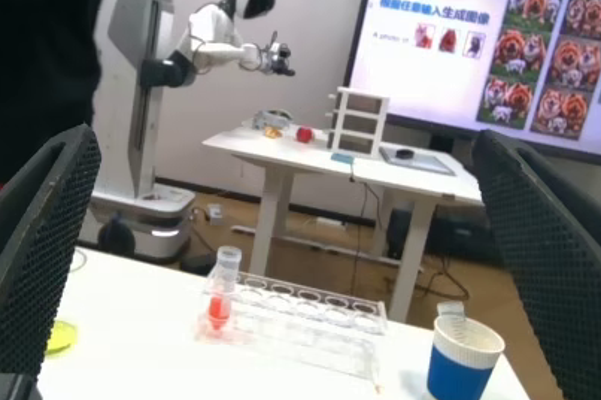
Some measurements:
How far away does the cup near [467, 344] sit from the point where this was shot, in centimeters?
Approximately 58.0 cm

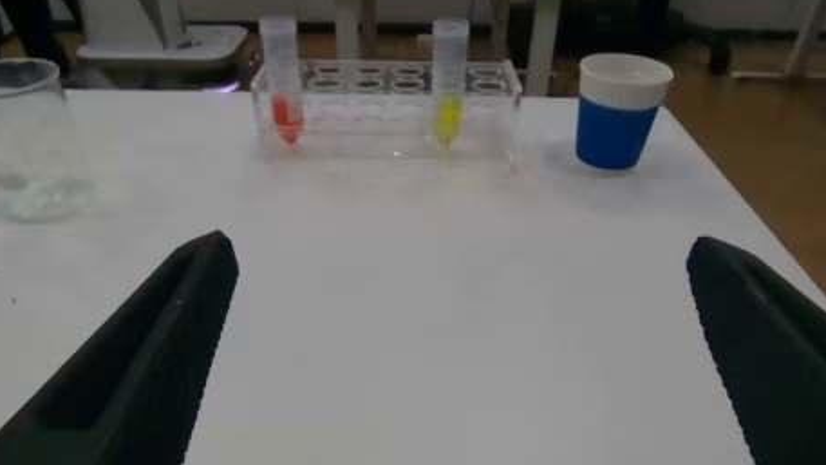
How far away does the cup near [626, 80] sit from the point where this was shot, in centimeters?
Approximately 52.8 cm

